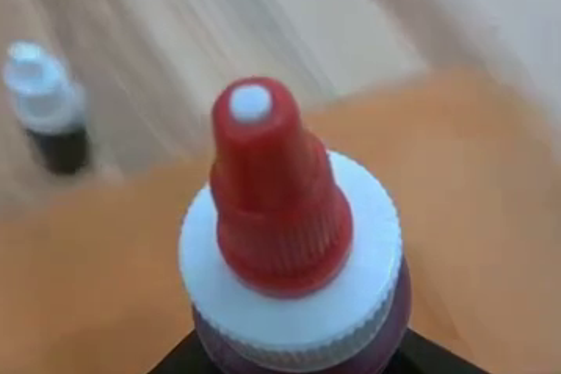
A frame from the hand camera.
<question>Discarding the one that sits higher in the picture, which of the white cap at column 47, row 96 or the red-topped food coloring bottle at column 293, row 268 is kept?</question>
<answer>the red-topped food coloring bottle</answer>
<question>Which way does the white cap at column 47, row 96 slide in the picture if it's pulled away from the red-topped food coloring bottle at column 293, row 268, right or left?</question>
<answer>left</answer>
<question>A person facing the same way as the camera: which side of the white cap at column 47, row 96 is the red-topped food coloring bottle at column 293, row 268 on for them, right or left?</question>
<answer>right</answer>
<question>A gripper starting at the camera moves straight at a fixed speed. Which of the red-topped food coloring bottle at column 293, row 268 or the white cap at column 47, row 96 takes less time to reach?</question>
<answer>the red-topped food coloring bottle</answer>
